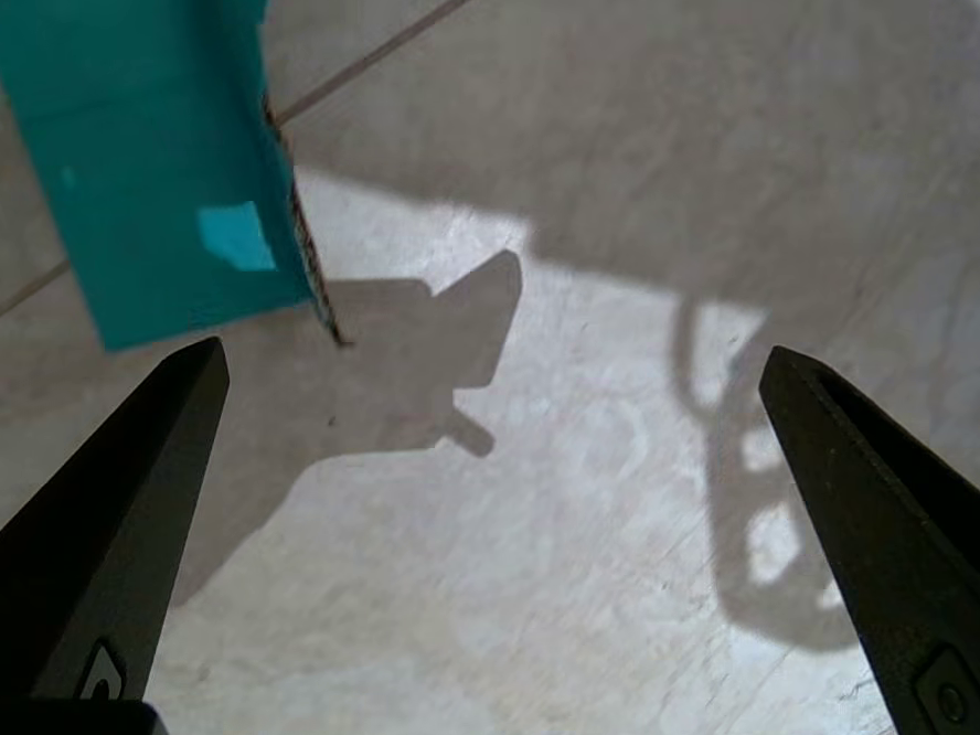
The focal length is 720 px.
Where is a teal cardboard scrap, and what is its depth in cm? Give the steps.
Pixel: (128, 64)
Edges: (35, 170), (273, 134)
Size in pixels = √((273 − 35)² + (170 − 134)²) = 241 px
Real size ≈ 6.8 cm
Distance from the camera = focal length × real size / size in pixels = 720 × 6.8 / 241 = 20.3 cm
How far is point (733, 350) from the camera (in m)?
0.247
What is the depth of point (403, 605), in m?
0.257
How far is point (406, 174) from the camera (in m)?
0.215
